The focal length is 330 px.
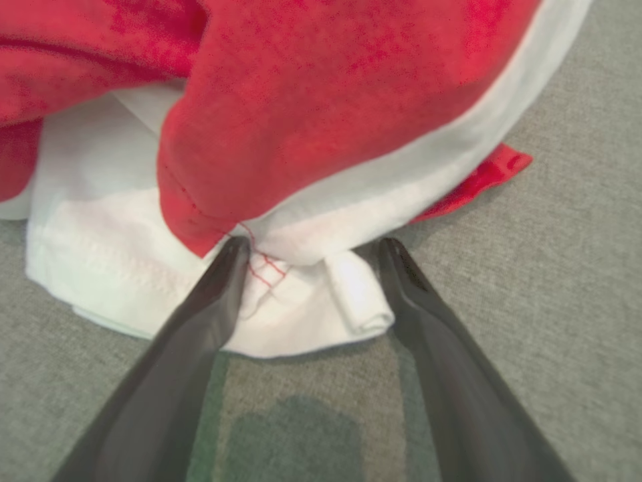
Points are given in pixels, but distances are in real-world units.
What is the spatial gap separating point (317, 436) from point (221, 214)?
0.202 feet

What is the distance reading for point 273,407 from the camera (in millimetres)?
87

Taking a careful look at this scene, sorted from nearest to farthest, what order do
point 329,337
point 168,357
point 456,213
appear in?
point 168,357 → point 329,337 → point 456,213

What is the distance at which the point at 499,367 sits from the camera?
0.091m

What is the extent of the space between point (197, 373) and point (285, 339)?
0.027 metres

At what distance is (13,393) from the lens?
0.088 m

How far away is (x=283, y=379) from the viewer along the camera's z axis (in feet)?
0.295

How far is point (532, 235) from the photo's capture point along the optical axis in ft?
0.352

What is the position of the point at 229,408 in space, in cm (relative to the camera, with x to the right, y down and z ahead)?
(-2.4, 4.4, 8.7)

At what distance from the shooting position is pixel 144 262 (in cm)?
9.3

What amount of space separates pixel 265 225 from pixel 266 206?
1.0 centimetres

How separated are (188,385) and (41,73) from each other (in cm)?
7.0

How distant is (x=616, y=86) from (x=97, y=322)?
0.719 feet

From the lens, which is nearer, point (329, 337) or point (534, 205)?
point (329, 337)

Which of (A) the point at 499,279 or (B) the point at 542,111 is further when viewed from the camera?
(B) the point at 542,111

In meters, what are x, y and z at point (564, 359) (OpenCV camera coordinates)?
(0.066, 0.032, 0.092)

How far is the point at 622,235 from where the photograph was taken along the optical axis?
10.7cm

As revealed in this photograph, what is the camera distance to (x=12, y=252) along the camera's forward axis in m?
0.106

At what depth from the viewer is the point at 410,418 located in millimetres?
86

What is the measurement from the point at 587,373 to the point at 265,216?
0.316ft

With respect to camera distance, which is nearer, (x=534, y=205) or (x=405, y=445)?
(x=405, y=445)

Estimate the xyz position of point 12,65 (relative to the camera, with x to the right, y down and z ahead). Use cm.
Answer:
(-6.3, -3.6, 6.0)

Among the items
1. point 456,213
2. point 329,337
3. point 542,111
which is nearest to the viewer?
point 329,337
